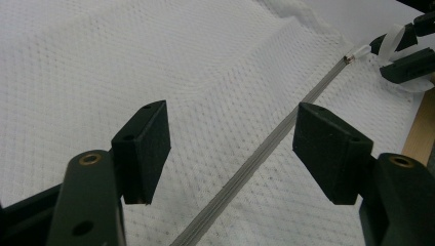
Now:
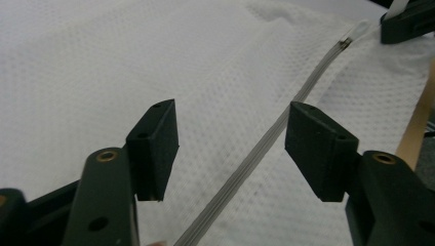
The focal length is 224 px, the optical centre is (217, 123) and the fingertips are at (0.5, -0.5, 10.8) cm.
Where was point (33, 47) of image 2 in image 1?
[55, 35]
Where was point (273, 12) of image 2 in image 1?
[286, 9]
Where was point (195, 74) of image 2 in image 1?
[208, 66]
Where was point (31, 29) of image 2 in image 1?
[52, 17]
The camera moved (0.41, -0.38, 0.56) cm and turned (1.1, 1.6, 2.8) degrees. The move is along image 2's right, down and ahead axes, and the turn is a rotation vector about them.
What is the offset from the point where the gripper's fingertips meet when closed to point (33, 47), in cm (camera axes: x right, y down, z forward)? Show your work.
Same point in image 1: (55, 35)
Lens distortion: small
With the camera's turn undone = (55, 35) rotated by (-1.1, -1.6, -2.8) degrees = (42, 46)
Parallax in x = 42 - 33 = 9 px, too small to triangulate
Depth ≈ 21.1 cm
Right of the camera ≈ -17.6 cm
Down from the camera ≈ -7.2 cm
Offset = (right, down, depth) - fingertips = (-17.6, -7.2, 21.1) - (0.5, -0.5, 10.8) = (-18.1, -6.7, 10.3) cm
Is that point where the fingertips would close? no
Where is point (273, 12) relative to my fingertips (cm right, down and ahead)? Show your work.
Same point in image 1: (286, 9)
Lens distortion: small
With the camera's turn undone = (286, 9) rotated by (-1.1, -1.6, -2.8) degrees = (273, 12)
Parallax in x = 273 - 273 = 0 px, too small to triangulate
Depth ≈ 29.0 cm
Right of the camera = (x - centre x) × depth / focal length = (273 - 217) × 29.0 / 224 = 7.2 cm
Down from the camera = (y - centre y) × depth / focal length = (12 - 123) × 29.0 / 224 = -14.4 cm
Offset = (right, down, depth) - fingertips = (7.2, -14.4, 29.0) - (0.5, -0.5, 10.8) = (6.7, -13.9, 18.2) cm
Is that point where the fingertips would close? no
